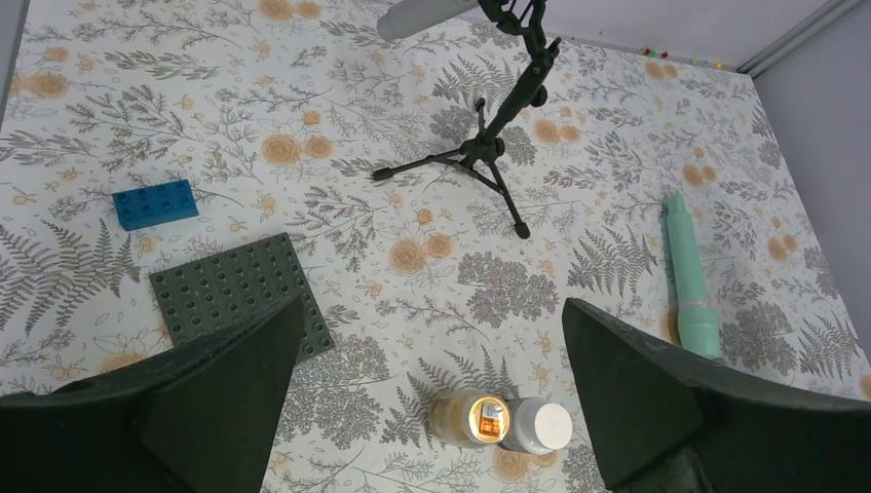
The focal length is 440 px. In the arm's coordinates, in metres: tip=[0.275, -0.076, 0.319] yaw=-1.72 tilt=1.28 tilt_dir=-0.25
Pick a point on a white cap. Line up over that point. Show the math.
White cap: pixel (555, 428)
Going straight down, the gripper lands at: (331, 388)
Offset right in the image ≈ 0.185 m
Offset up in the image ≈ -0.036 m
Image right, in the arm's axes = (cos(yaw), sin(yaw)) = (cos(-1.72), sin(-1.72)) = (-0.149, -0.989)
Image up, in the arm's axes = (-sin(yaw), cos(yaw)) = (0.989, -0.149)
Move = offset right * image right + offset up * image up = 0.185 * (-0.149, -0.989) + (-0.036) * (0.989, -0.149) = (-0.063, -0.178) m
Goal = tip + move = (0.275, -0.076) + (-0.063, -0.178) = (0.212, -0.254) m
Distance to move = sqrt((-0.063)^2 + (-0.178)^2) = 0.189 m
Lined up already (within 0.02 m)? 0.189 >= 0.02, so no
